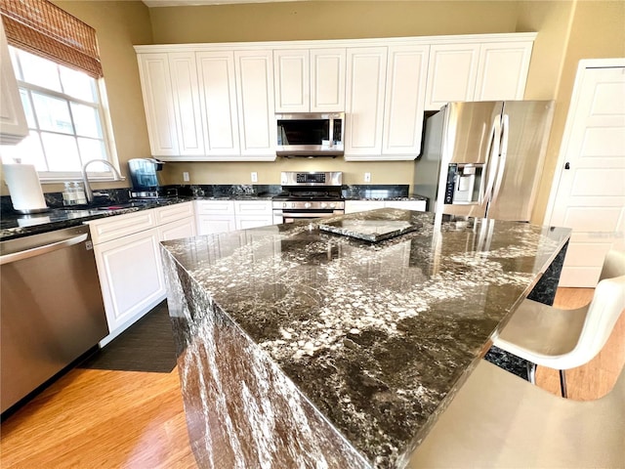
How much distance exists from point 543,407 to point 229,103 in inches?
134

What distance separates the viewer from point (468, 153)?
96.8 inches

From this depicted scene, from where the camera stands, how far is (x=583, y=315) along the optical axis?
1010mm

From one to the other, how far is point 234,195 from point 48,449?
2.51 metres

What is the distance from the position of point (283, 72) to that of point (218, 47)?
2.53 ft

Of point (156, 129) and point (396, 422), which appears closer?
point (396, 422)

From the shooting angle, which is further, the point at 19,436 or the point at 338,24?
the point at 338,24

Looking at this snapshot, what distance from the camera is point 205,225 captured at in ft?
9.90

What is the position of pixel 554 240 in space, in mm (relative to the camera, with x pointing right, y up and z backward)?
(1056, -28, -1115)

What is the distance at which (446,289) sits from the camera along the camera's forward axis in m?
0.64

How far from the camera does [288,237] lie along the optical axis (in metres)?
1.11

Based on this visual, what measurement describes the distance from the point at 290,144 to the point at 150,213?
1.62 meters

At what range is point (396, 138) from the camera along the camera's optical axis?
2953 mm

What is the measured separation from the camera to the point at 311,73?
2.84 m

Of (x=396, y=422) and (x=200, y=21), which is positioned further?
(x=200, y=21)

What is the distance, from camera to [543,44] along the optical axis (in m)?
2.49

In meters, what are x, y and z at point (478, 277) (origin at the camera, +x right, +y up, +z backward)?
(0.46, -0.12, -0.71)

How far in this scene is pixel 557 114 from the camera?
7.94ft

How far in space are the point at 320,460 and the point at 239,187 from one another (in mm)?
3422

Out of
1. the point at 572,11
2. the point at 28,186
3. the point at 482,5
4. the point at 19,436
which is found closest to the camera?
the point at 19,436

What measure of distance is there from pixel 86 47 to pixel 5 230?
2.02 m

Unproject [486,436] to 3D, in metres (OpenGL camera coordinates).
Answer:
(0.40, -0.47, -0.59)

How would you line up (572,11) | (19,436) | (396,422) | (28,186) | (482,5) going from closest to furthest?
(396,422)
(19,436)
(28,186)
(572,11)
(482,5)
